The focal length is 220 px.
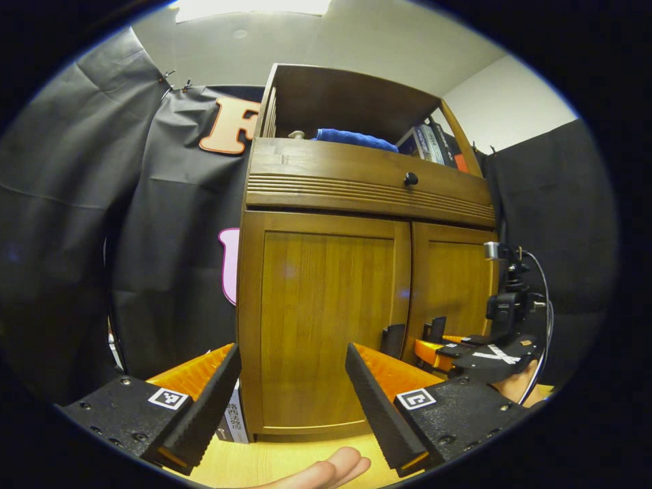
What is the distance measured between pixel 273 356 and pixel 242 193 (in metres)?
0.58

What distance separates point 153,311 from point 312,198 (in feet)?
1.88

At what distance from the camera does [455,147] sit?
0.54 m

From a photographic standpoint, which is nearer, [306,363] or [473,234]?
[306,363]

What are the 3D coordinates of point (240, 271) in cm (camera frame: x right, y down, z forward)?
(-12.0, 4.3, 28.7)

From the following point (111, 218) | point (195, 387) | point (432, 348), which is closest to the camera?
point (195, 387)

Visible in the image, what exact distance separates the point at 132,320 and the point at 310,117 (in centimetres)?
98.8

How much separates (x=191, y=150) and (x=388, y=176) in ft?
2.12

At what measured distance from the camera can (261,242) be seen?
0.30 metres

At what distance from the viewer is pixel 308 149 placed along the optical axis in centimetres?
34.4

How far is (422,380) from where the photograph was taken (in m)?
0.09

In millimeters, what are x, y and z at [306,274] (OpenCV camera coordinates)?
(-28, 49, 312)

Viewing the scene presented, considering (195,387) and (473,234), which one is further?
(473,234)

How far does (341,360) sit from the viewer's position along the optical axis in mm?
306

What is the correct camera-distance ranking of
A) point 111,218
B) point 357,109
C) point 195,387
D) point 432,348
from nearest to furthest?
1. point 195,387
2. point 432,348
3. point 111,218
4. point 357,109

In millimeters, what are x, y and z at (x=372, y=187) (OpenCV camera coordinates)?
(81, -110, 353)

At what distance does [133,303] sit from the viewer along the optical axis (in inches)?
15.85

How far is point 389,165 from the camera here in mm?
373

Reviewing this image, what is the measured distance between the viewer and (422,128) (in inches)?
22.62

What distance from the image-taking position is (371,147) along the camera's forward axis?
1.298 feet

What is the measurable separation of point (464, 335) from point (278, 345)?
15.43 inches

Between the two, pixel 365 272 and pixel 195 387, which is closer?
pixel 195 387

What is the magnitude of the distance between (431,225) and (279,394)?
1.411 ft
